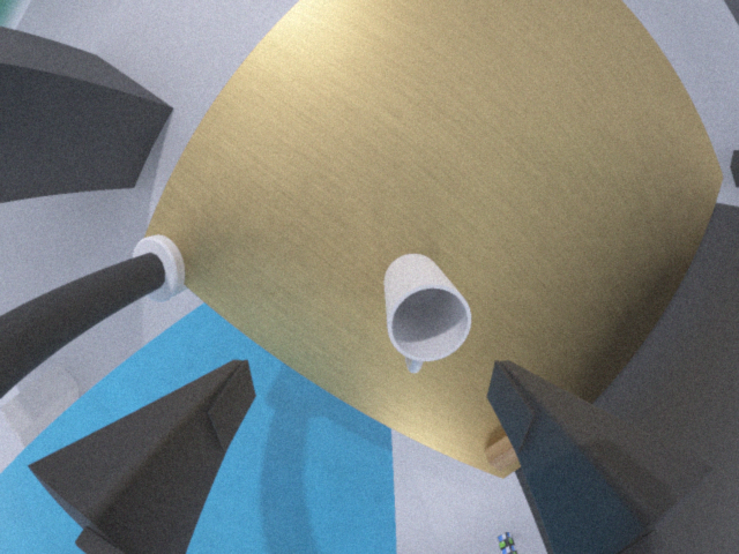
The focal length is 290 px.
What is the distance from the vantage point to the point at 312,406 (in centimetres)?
78.1

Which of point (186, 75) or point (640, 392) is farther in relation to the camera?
point (186, 75)

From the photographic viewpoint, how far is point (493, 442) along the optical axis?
0.39m

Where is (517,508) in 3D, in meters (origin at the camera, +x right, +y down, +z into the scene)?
(1.067, 1.665, 1.395)

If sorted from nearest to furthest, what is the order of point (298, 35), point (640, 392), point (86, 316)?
point (86, 316) → point (298, 35) → point (640, 392)

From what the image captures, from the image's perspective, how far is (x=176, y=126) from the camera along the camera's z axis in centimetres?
80.7

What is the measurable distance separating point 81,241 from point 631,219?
1.97 m

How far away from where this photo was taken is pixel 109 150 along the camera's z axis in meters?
0.62

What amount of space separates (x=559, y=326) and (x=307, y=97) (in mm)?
428

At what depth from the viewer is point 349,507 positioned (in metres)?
0.54

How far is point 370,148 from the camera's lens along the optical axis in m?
0.28

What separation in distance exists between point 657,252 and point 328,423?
88.6cm

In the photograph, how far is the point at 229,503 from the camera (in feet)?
1.24

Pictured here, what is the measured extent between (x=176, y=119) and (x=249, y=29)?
43.5 centimetres

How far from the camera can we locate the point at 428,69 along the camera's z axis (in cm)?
25.5

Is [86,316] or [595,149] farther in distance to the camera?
[595,149]

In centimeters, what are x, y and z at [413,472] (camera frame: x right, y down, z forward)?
(22.8, 100.6, 122.9)

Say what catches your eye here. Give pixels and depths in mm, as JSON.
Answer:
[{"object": "mug", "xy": [424, 312], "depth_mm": 307}]
